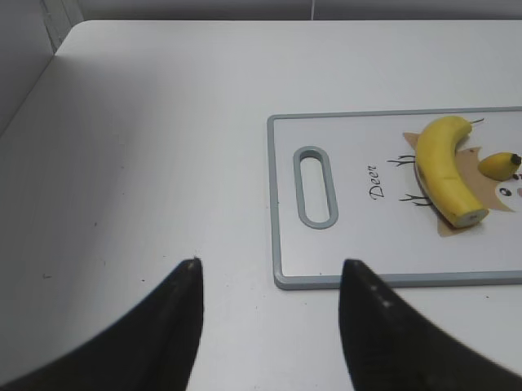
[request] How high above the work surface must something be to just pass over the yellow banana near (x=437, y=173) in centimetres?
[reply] 3 cm
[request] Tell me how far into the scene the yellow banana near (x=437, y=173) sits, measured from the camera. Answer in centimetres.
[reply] 39 cm
